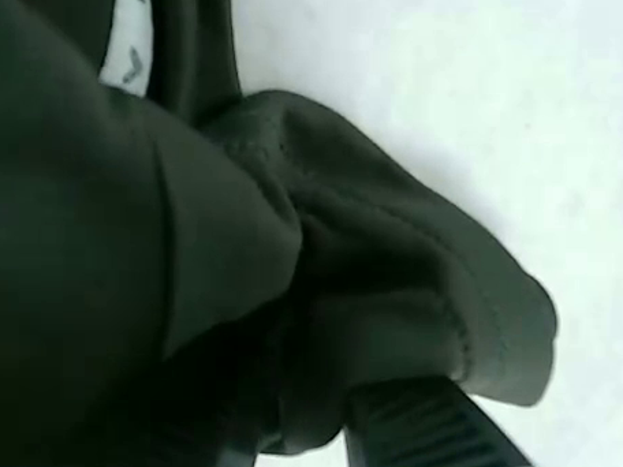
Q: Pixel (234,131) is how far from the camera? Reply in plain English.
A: Pixel (234,131) sits about 109 mm away.
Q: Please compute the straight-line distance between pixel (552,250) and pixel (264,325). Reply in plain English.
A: My estimate is 57 mm.
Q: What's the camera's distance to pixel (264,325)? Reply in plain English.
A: Looks like 116 mm.
